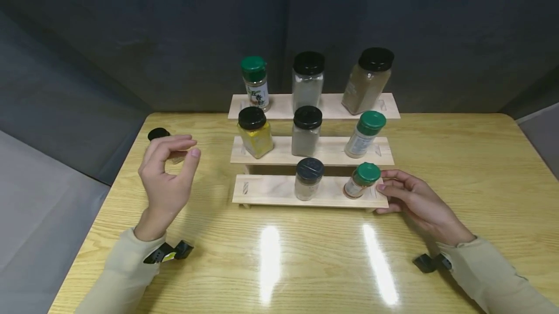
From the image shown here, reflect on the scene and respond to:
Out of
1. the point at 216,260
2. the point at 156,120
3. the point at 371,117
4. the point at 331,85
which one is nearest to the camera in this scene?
the point at 371,117

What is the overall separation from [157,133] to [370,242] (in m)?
0.504

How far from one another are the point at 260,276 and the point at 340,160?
276mm

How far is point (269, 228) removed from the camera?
43.6cm

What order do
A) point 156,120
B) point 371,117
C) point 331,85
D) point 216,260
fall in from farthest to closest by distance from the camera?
1. point 156,120
2. point 331,85
3. point 216,260
4. point 371,117

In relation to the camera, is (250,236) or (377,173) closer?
(377,173)

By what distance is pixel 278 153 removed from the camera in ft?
1.304

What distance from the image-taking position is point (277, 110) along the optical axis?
379 millimetres

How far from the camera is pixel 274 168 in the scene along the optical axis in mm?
518

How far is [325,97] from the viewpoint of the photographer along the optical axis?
38.5 cm

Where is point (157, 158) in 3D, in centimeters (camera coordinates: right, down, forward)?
(-15.8, 0.4, 29.5)

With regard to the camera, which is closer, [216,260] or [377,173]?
[377,173]

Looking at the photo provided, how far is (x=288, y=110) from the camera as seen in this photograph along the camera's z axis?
38.1 cm

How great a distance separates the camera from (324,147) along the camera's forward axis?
397 mm

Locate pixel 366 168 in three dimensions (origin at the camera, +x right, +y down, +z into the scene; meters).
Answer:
(0.144, 0.021, 0.325)

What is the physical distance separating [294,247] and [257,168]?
21.2 centimetres

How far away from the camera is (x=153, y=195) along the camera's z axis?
29.9cm

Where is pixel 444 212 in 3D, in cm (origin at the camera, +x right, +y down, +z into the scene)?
(26.8, 9.7, 33.3)

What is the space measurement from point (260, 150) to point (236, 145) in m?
0.073

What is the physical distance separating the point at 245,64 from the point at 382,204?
0.354 metres

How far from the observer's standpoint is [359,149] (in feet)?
1.170

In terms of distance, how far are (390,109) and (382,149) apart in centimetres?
7.9

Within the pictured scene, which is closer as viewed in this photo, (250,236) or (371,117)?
(371,117)
